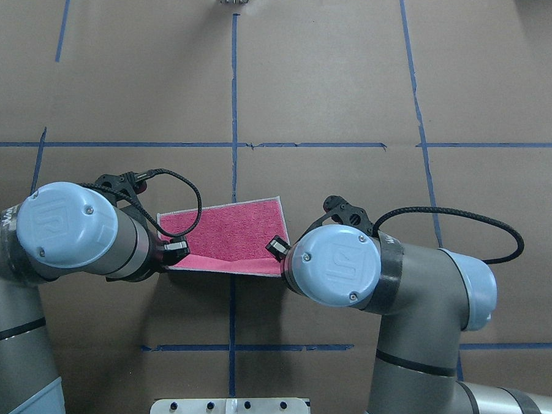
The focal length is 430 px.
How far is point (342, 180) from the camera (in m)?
0.867
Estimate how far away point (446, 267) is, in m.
0.411
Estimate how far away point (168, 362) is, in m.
0.747
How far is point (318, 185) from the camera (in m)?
0.863
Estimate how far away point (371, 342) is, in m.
0.761
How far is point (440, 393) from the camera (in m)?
0.391
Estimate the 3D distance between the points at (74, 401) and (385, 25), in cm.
101.6
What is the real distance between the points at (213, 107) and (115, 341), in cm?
50.7
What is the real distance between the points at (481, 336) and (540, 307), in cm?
13.1
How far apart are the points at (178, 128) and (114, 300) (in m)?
0.371
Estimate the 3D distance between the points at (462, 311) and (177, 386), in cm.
50.7
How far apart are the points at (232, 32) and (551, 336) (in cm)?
88.8
